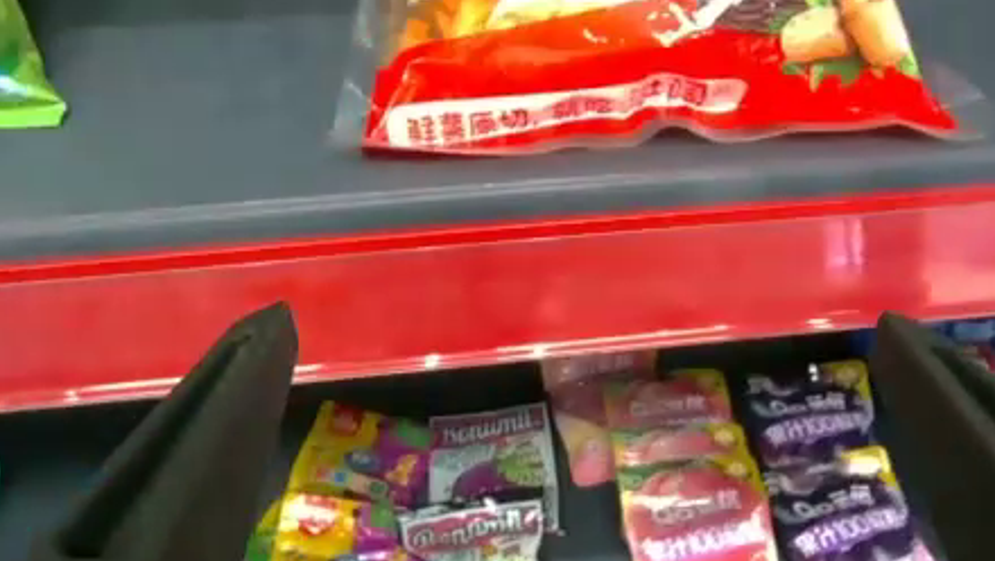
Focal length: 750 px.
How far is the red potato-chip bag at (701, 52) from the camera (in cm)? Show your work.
True size ≈ 15.6 cm
Endpoints: (385, 52), (912, 52)
Size in the image = 912 − 385 = 527 px
Distance from the camera = focal length × true size / size in the image = 750 × 15.6 / 527 = 22.2 cm
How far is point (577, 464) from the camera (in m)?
0.630
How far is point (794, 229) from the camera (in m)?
0.210
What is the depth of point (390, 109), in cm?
22.0
